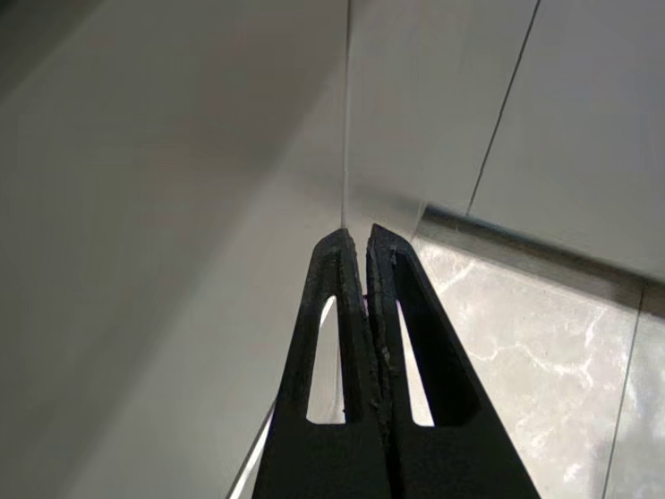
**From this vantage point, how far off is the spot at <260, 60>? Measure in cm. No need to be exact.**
20

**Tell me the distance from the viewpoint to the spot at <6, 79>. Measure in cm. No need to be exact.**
10

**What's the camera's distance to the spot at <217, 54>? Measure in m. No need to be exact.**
0.17

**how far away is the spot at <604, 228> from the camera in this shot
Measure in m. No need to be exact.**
0.84

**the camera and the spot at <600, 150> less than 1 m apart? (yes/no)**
Yes

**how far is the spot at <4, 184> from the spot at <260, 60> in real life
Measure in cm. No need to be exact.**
11

